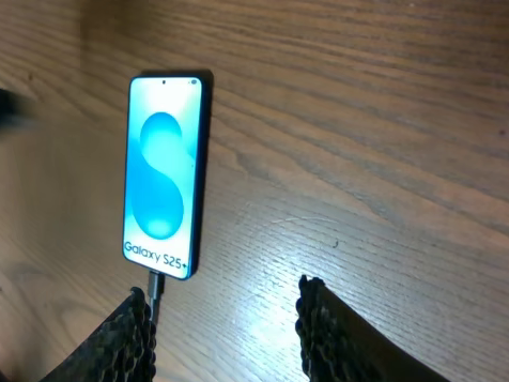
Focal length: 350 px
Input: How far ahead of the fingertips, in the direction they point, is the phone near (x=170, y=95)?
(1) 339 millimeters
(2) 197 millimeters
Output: (2) 197 millimeters
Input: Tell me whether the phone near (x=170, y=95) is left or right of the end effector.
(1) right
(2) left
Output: (2) left
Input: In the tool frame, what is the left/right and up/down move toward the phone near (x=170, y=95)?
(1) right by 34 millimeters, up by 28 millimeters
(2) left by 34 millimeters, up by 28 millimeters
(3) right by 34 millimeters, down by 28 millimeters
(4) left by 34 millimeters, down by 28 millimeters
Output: (2) left by 34 millimeters, up by 28 millimeters
